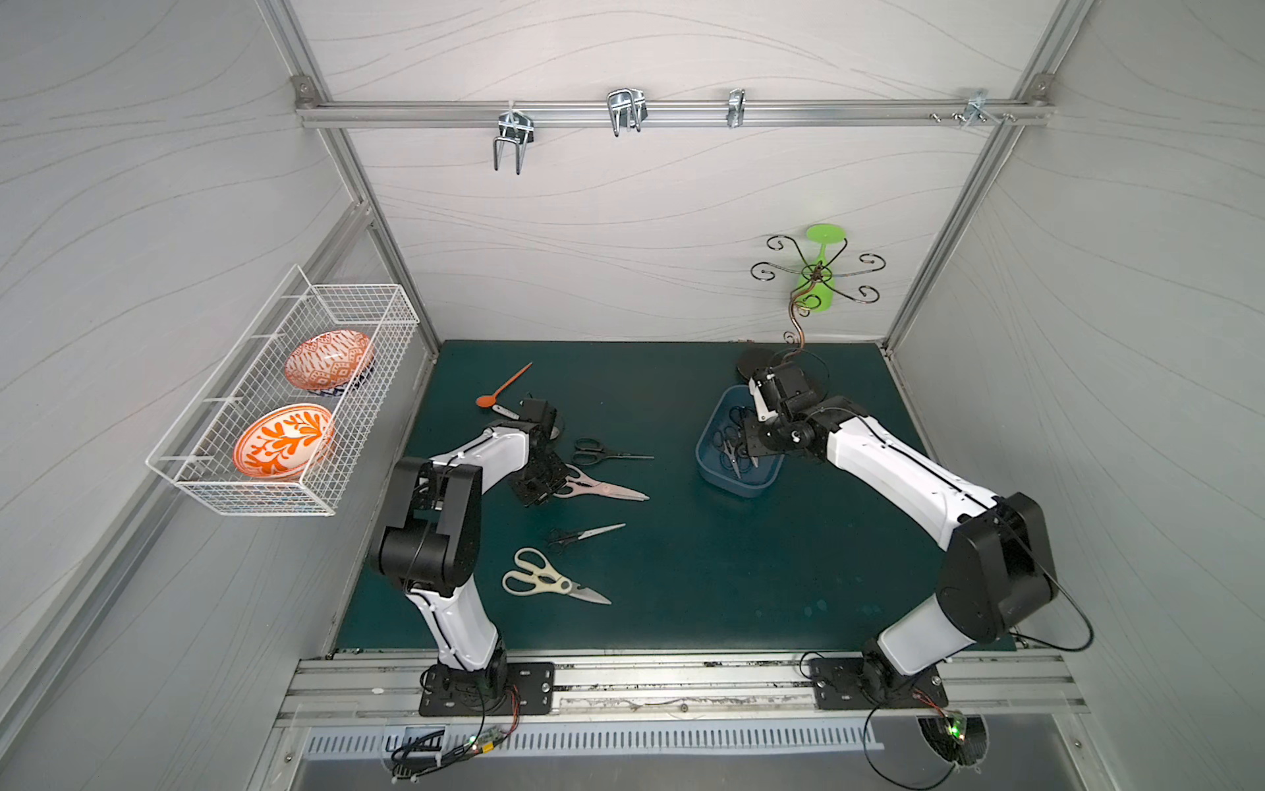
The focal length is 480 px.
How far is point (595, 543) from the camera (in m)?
0.911
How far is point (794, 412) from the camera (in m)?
0.677
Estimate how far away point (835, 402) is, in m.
0.646
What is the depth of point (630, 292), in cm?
115.6
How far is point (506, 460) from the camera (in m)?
0.651
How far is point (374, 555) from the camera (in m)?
0.494
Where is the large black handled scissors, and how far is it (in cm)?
(588, 452), 103.0 cm
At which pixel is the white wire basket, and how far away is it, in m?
(286, 424), 0.647 m
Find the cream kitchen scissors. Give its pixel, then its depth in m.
(537, 573), 0.861 m
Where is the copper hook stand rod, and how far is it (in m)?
(810, 292), 0.953 m
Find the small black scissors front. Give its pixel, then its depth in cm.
(558, 540), 90.5 cm
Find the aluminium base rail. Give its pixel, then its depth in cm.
(322, 688), 76.3 cm
